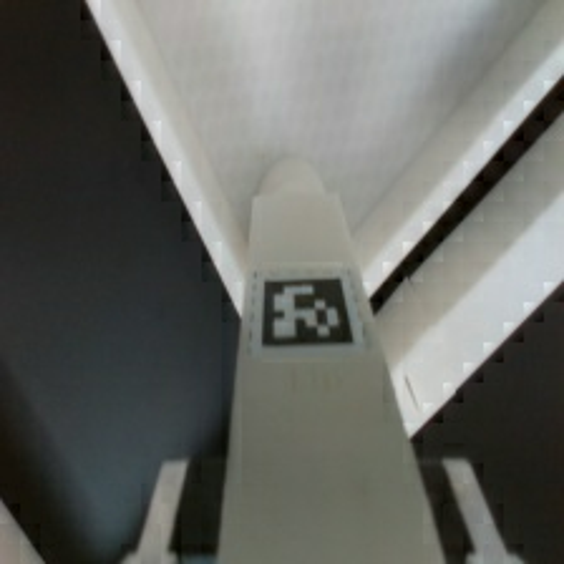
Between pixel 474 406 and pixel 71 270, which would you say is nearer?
pixel 71 270

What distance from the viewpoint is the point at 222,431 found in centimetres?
19.8

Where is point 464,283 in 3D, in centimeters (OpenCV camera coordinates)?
(7.2, 0.1, 16.2)

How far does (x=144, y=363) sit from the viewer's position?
18.8 centimetres

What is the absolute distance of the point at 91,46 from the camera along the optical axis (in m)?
0.158

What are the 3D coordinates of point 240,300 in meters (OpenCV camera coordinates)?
(-0.018, 0.005, 0.153)

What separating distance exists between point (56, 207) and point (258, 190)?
86 mm

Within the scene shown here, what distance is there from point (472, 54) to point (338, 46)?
55 mm

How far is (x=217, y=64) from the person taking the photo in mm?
160

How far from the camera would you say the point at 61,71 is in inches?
6.29

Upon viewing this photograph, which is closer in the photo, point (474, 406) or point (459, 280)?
point (459, 280)

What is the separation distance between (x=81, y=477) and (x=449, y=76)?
7.95 inches

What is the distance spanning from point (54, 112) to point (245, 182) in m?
0.079

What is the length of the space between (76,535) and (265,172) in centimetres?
14.7

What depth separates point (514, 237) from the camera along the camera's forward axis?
157 millimetres

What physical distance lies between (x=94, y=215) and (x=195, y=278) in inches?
1.77

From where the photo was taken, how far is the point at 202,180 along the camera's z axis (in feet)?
0.490

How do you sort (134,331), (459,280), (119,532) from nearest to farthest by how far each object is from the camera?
(459,280) → (134,331) → (119,532)

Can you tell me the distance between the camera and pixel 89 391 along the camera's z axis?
0.624 feet

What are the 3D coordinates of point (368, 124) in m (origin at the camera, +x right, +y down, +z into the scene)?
(0.035, -0.036, 0.169)

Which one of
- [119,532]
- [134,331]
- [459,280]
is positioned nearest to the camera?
[459,280]

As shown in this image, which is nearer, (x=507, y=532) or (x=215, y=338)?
(x=215, y=338)

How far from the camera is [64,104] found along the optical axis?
0.533ft
